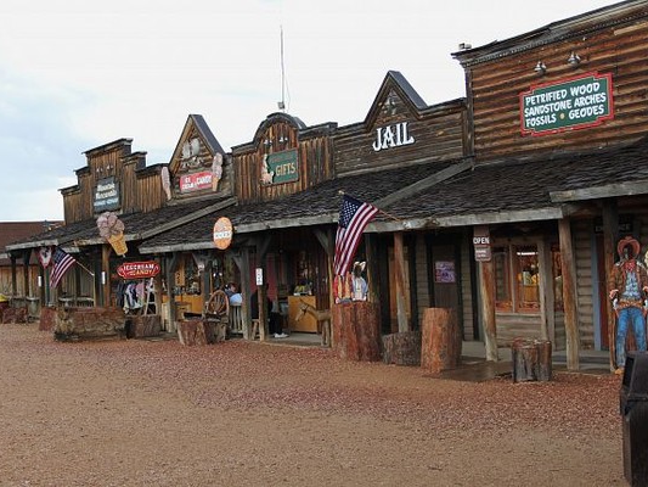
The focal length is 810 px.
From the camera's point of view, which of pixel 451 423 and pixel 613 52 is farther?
pixel 613 52

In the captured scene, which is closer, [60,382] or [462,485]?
[462,485]

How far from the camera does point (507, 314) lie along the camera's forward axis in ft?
50.6

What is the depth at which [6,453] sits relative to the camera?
27.0 ft

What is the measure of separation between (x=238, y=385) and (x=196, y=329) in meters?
6.46

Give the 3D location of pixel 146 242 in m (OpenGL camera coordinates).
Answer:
(-4.70, 0.02, -21.52)

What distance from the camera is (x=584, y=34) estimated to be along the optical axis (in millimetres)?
13807

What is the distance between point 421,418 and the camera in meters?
9.09

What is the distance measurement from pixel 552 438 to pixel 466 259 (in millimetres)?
8737

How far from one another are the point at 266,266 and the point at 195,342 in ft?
12.6

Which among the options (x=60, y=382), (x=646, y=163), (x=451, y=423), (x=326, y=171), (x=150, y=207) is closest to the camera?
(x=451, y=423)

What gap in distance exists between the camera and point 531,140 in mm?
14799

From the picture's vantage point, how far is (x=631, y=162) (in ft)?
36.7

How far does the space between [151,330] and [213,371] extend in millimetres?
7992

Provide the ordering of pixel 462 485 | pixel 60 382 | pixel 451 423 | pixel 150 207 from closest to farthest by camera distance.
pixel 462 485 → pixel 451 423 → pixel 60 382 → pixel 150 207

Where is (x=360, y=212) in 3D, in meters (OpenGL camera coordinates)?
(0.59, 0.51, -13.30)

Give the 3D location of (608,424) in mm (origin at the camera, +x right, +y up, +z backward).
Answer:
(2866, -1819, -8248)

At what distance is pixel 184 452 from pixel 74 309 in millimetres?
14501

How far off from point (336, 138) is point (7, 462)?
12745mm

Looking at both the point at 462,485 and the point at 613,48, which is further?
the point at 613,48

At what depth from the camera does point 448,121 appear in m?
16.5

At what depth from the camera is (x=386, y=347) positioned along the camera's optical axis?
13.7m

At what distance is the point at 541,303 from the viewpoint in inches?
509
